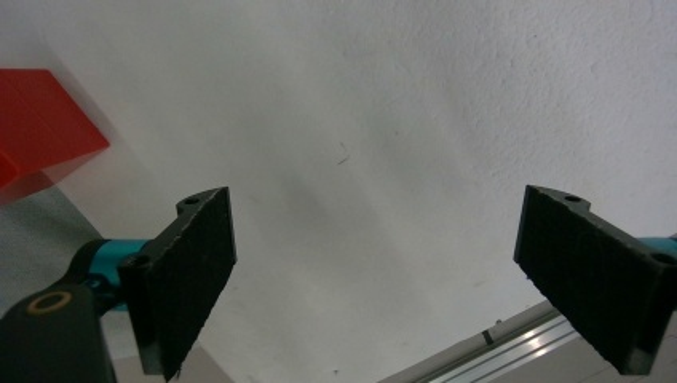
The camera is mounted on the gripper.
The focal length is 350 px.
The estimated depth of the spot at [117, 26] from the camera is 12 cm.
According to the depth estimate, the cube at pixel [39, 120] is 10 cm from the camera.
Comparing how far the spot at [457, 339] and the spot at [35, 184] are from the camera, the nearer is the spot at [35, 184].
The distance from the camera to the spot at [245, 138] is 13 cm.
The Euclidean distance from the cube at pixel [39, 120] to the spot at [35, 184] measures 2 cm.
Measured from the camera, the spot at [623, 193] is 15 cm away.
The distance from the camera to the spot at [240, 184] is 13 cm.
